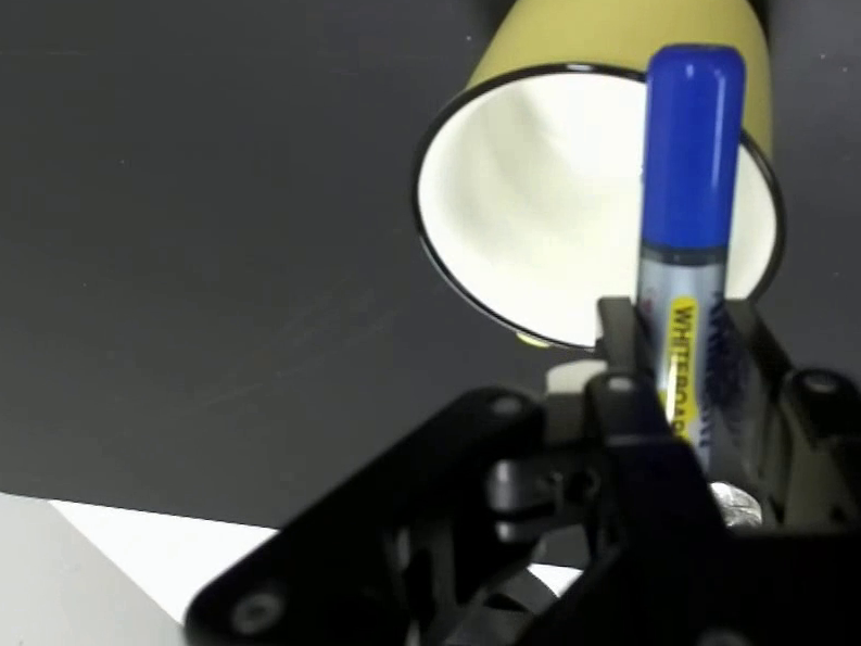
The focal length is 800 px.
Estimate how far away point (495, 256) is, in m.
0.233
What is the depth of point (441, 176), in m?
0.210
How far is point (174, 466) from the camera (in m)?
0.545
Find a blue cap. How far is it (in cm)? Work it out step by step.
Pixel: (693, 72)
Endpoints: (689, 248), (697, 46)
Size in the image = √((697 - 689)² + (248 - 46)²) = 202 px
Actual size ≈ 3.6 cm
Distance = focal length × actual size / size in the image = 800 × 3.6 / 202 = 14.3 cm
